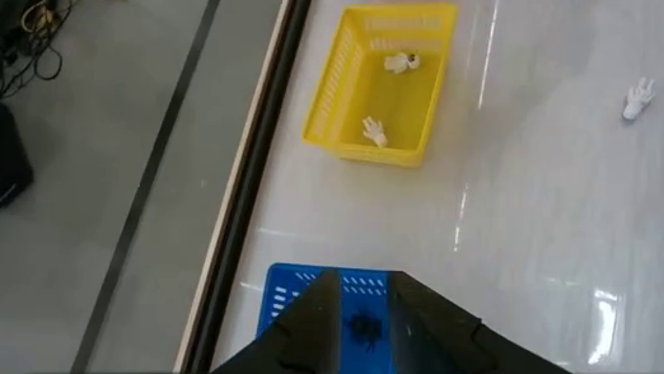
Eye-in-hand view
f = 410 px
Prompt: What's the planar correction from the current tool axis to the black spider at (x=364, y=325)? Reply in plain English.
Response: Move the gripper 2.1 centimetres right and 15.2 centimetres down.

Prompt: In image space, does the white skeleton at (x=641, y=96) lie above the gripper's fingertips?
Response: Yes.

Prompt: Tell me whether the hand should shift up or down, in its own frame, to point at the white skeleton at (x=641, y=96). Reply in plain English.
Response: It's up.

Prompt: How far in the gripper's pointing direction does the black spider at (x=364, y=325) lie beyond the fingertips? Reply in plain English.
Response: 20.3 centimetres from the fingertips.

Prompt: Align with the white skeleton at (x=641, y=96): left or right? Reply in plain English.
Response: My answer: right.

